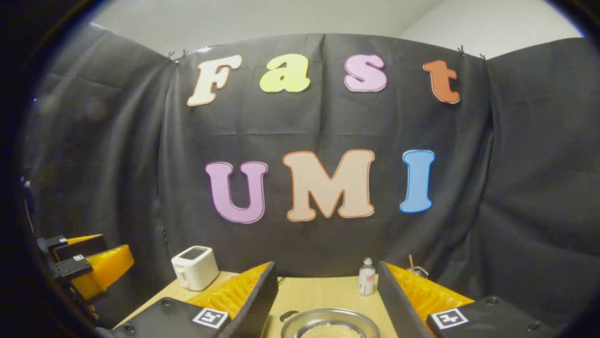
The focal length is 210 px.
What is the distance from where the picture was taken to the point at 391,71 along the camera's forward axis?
809 millimetres

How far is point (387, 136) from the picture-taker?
0.808 metres

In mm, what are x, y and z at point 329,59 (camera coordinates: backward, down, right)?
(-828, -576, 116)

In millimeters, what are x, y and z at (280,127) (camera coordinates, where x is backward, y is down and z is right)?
(-832, -193, -82)

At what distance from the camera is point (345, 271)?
2.668ft

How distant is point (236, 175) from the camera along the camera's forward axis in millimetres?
835

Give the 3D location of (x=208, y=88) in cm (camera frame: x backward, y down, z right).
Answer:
(-85.9, -43.6, -45.3)

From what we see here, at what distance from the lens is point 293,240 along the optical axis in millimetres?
825

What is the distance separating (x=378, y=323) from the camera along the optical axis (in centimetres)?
45.6

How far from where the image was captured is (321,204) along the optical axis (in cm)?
81.9

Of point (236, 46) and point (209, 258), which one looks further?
point (236, 46)

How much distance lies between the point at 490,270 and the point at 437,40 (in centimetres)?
181.2

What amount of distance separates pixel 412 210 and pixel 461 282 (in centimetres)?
61.4

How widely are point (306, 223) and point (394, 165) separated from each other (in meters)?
0.464

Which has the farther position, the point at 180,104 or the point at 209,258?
the point at 180,104

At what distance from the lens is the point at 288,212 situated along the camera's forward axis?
82.7cm

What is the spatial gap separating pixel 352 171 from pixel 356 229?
11.14 inches

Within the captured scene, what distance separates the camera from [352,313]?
1.652ft

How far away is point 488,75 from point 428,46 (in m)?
0.448

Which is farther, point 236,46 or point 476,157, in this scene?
point 236,46

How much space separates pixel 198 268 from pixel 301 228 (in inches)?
18.98
